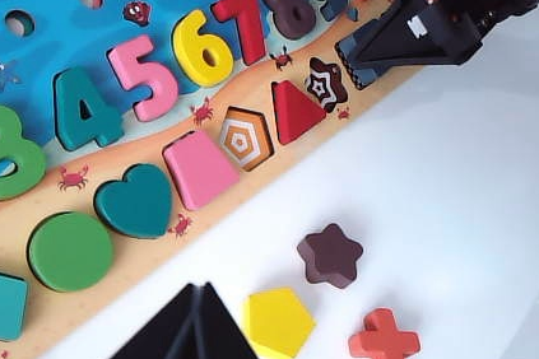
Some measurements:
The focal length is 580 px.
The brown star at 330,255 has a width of 1.4 inches.
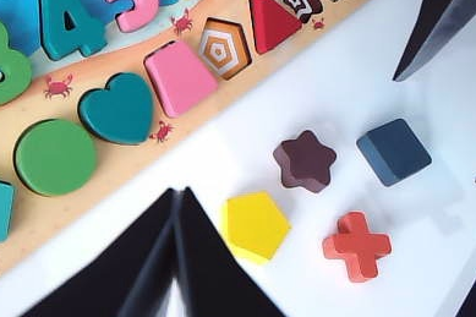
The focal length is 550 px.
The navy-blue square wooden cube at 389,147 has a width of 1.4 inches.
